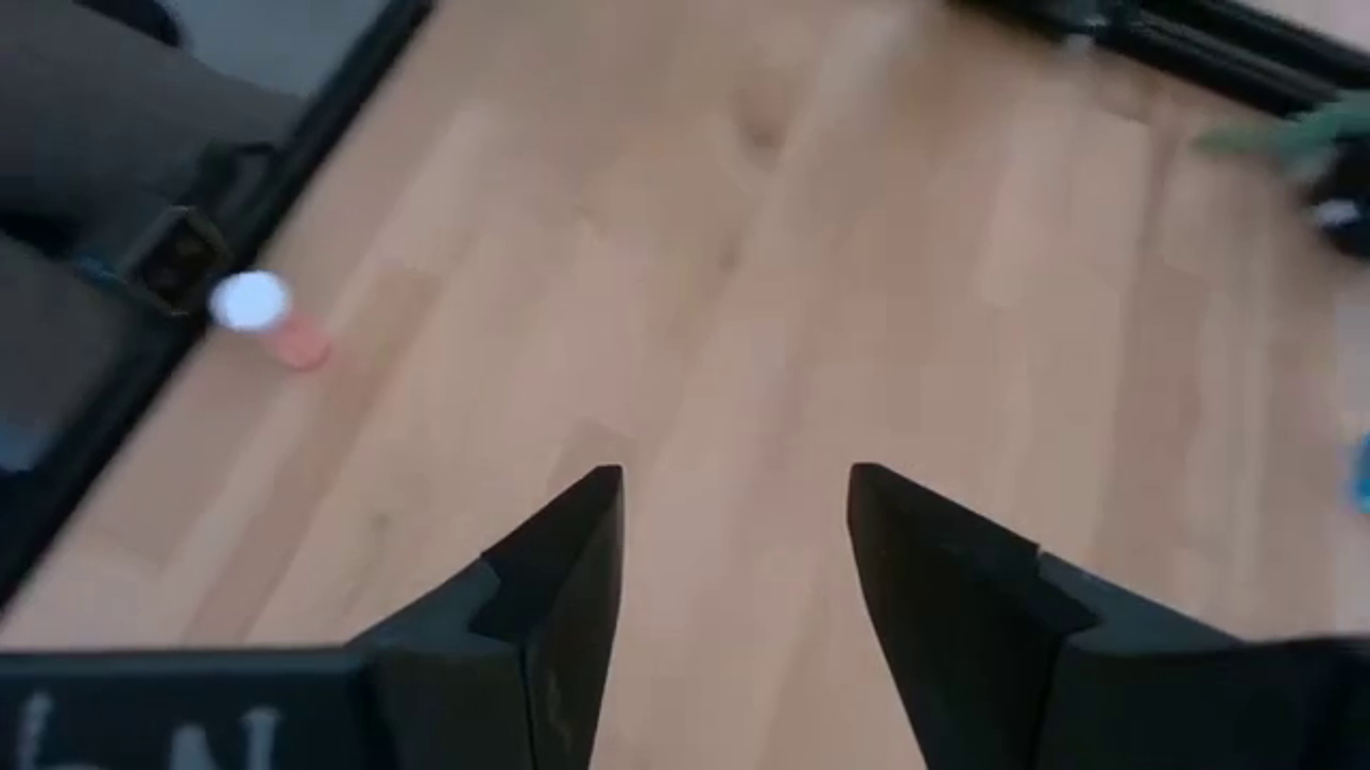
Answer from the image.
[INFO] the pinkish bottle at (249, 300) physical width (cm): 2.4
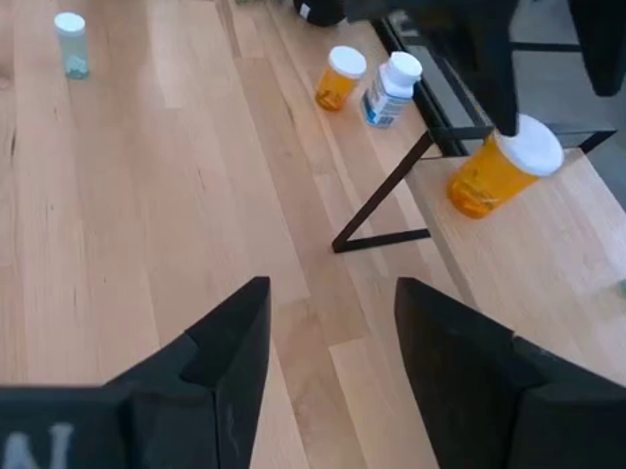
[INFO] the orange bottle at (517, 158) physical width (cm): 3.9
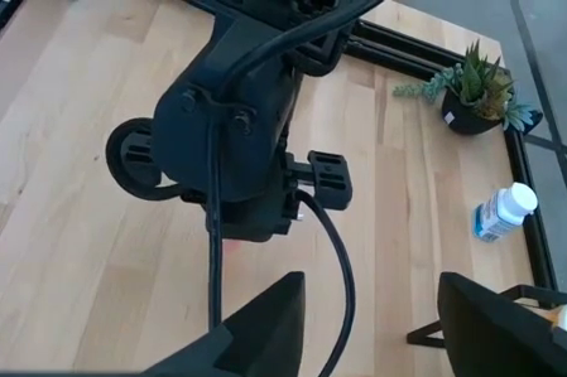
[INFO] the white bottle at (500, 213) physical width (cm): 4.9
